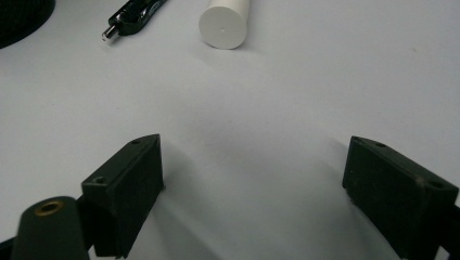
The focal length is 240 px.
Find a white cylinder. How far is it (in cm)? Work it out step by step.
Location: (224, 17)
Opposite edges: (199, 24), (246, 24)
Size in pixels = 246 - 199 = 47 px
Actual size ≈ 2.6 cm
Distance = focal length * actual size / size in pixels = 240 * 2.6 / 47 = 13.3 cm
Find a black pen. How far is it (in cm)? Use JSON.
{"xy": [128, 21], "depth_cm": 14.2}
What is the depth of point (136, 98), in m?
0.121
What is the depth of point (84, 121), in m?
0.105
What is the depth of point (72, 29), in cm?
14.9
